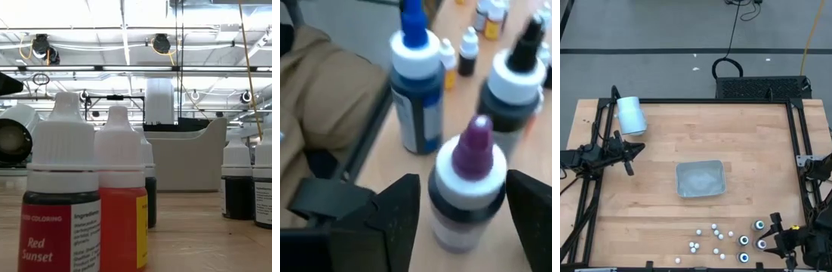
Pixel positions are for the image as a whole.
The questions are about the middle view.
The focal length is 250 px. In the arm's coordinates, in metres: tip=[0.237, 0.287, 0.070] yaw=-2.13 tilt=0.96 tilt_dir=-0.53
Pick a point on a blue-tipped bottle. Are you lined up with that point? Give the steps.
Blue-tipped bottle: pixel (415, 83)
Going straight down, the gripper lands at: (464, 179)
Gap right in the image ≈ -0.024 m
Gap up in the image ≈ 0.058 m
Image right, in the arm's axes = (cos(yaw), sin(yaw)) = (cos(-2.13), sin(-2.13)) = (-0.531, -0.848)
Image up, in the arm's axes = (-sin(yaw), cos(yaw)) = (0.848, -0.531)
Move = gap right * image right + gap up * image up = -0.024 * (-0.531, -0.848) + 0.058 * (0.848, -0.531) = (0.062, -0.010) m
Goal = tip + move = (0.237, 0.287) + (0.062, -0.010) = (0.299, 0.277) m
Distance to move = sqrt(0.062^2 + (-0.010)^2) = 0.063 m
Lined up (within 0.02 m)? 0.063 >= 0.02, so no
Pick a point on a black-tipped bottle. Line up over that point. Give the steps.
Black-tipped bottle: pixel (515, 79)
Going straight down, the gripper lands at: (464, 179)
Gap right in the image ≈ 0.026 m
Gap up in the image ≈ 0.045 m
Image right, in the arm's axes = (cos(yaw), sin(yaw)) = (cos(-2.13), sin(-2.13)) = (-0.531, -0.848)
Image up, in the arm's axes = (-sin(yaw), cos(yaw)) = (0.848, -0.531)
Move = gap right * image right + gap up * image up = 0.026 * (-0.531, -0.848) + 0.045 * (0.848, -0.531) = (0.024, -0.046) m
Goal = tip + move = (0.237, 0.287) + (0.024, -0.046) = (0.261, 0.241) m
Distance to move = sqrt(0.024^2 + (-0.046)^2) = 0.052 m
Lined up to begin with (within 0.02 m)? 0.052 >= 0.02, so no
